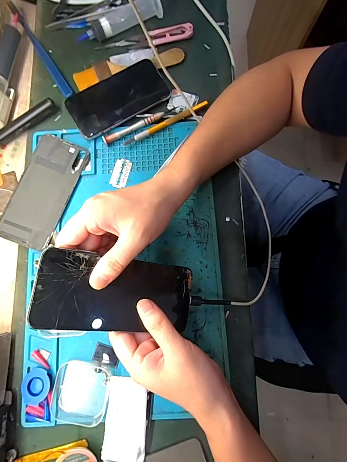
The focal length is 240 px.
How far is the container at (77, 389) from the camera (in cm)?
28.9
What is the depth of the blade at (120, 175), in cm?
33.5
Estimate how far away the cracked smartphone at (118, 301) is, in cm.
24.1
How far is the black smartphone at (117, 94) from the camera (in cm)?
34.8
